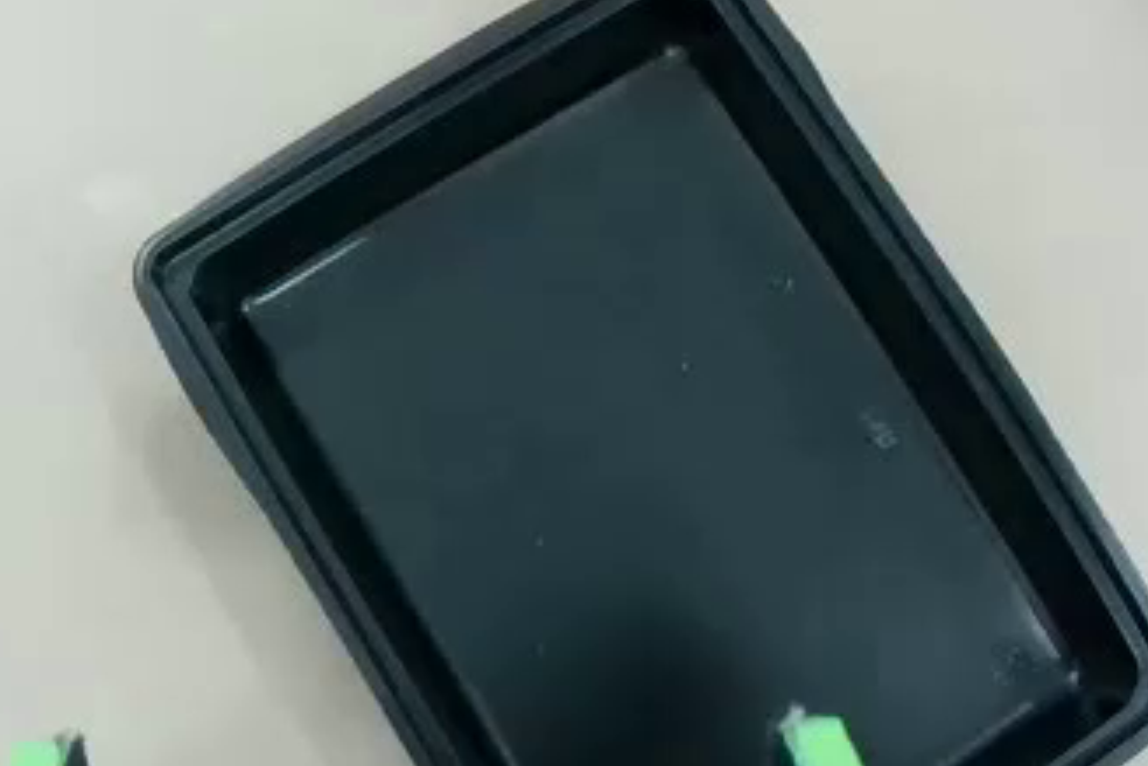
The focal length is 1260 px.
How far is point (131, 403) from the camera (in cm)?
27.7
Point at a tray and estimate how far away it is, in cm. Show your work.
Location: (635, 445)
Opposite edges: (362, 670), (965, 309)
Size in the image = √((965 - 362)² + (670 - 309)²) = 703 px
Real size ≈ 13.5 cm
Distance = focal length × real size / size in the image = 1260 × 13.5 / 703 = 24.2 cm
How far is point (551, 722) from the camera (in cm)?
25.2
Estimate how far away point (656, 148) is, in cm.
27.1
